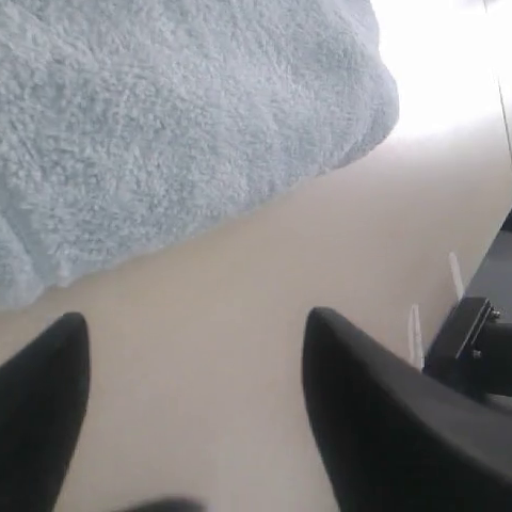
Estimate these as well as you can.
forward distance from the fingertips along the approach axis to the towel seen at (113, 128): 67 mm
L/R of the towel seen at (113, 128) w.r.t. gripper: left
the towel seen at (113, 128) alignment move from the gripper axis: 28 mm left and 44 mm up
